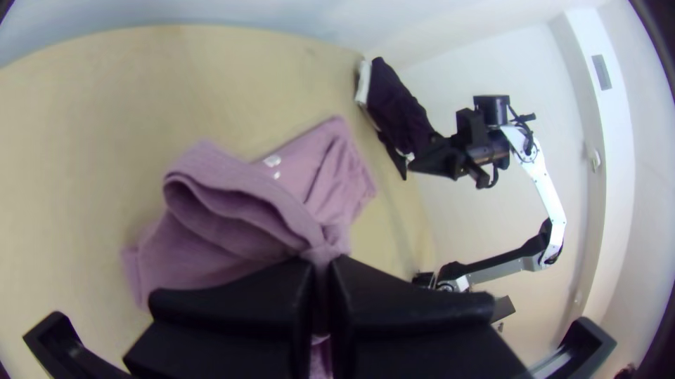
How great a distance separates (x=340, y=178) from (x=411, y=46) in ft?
3.548

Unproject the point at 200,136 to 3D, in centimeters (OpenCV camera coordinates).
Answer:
(-13.4, -6.5, 24.4)

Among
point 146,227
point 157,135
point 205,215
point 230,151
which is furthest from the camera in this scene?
point 230,151

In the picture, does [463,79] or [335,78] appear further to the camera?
[463,79]

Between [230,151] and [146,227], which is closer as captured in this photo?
[146,227]

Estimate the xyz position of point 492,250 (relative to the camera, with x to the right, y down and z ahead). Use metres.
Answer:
(1.264, 0.417, 1.423)

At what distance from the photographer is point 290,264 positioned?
0.267 ft

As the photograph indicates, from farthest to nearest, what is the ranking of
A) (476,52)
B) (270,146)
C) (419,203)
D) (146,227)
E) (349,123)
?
(476,52), (419,203), (349,123), (270,146), (146,227)

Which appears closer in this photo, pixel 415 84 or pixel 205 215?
pixel 205 215

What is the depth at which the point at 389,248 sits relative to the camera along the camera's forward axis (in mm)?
519

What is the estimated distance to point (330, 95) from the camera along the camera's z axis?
1.522ft

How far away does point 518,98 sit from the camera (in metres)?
1.201

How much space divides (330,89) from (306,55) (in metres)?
0.090

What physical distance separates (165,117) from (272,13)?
34.3 cm

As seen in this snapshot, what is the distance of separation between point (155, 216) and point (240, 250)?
0.156 m

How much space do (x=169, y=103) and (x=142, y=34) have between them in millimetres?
114

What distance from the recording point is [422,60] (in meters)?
1.526

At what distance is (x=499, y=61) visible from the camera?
120.0 centimetres

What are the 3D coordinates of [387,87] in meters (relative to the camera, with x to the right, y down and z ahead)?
(0.159, -0.256, 0.526)

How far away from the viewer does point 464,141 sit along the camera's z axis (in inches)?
13.19

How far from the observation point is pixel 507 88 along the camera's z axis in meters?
1.240

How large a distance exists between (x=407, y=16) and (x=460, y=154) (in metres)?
0.627

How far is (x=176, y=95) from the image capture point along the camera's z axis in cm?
22.4
